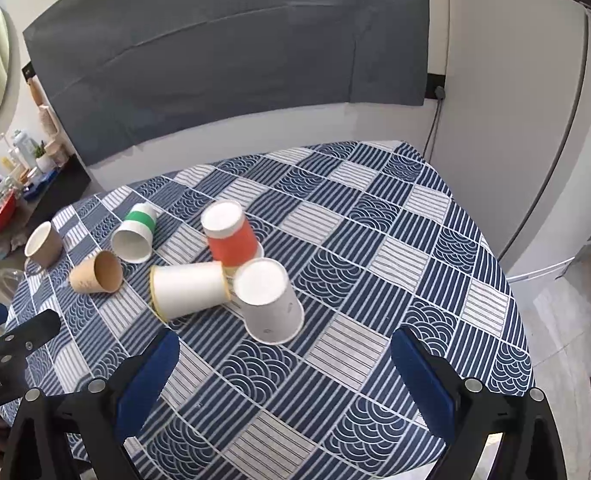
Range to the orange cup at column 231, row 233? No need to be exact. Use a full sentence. Measured from the camera, the orange cup at column 231, row 233 is 30 centimeters away.
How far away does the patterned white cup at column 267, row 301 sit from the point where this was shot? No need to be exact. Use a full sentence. The distance between the lens and the patterned white cup at column 267, row 301 is 23 centimeters.
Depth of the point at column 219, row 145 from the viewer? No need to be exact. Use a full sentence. The camera depth at the point at column 219, row 145 is 75 centimeters.
